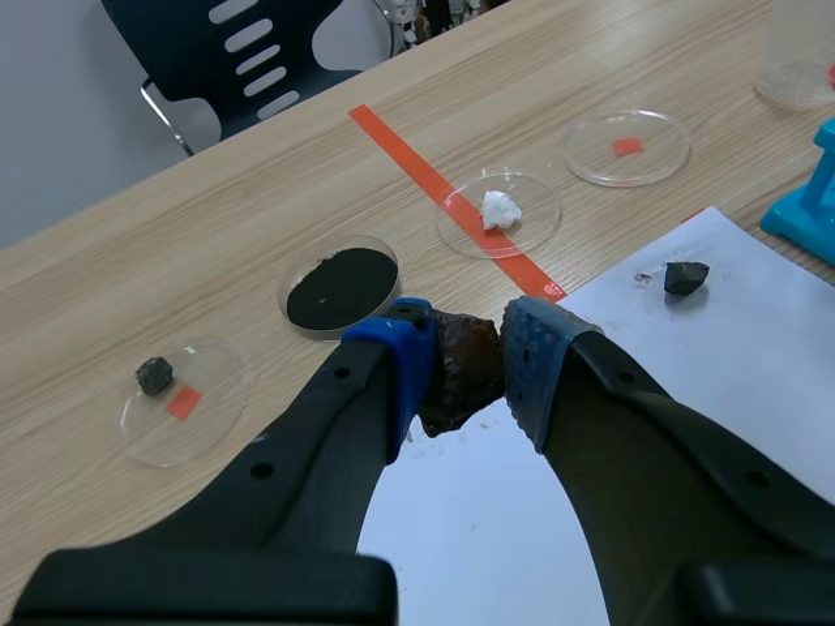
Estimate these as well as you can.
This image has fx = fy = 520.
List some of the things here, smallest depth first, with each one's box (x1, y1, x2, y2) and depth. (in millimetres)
1. white paper sheet: [360, 210, 835, 626]; 253 mm
2. black rock: [664, 262, 710, 296]; 295 mm
3. black rock: [136, 357, 174, 396]; 338 mm
4. clear petri dish: [120, 342, 248, 467]; 339 mm
5. white rock: [481, 190, 522, 231]; 367 mm
6. clear petri dish: [278, 235, 402, 340]; 372 mm
7. clear plastic cup: [757, 0, 835, 107]; 374 mm
8. clear petri dish: [434, 171, 561, 258]; 389 mm
9. clear petri dish: [564, 110, 691, 188]; 397 mm
10. black chair: [102, 0, 359, 155]; 1045 mm

